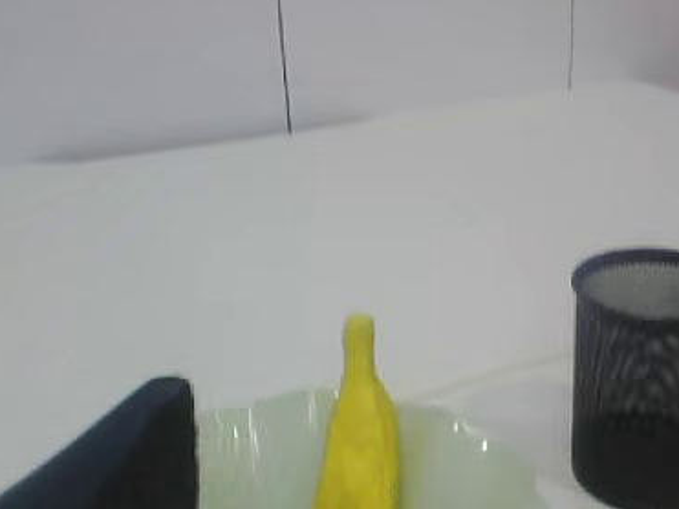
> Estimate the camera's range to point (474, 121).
107.7cm
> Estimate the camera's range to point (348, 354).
41.9cm
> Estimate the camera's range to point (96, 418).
55.2cm
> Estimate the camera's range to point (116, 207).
86.7cm
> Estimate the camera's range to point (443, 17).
109.8cm
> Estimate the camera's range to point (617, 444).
43.0cm
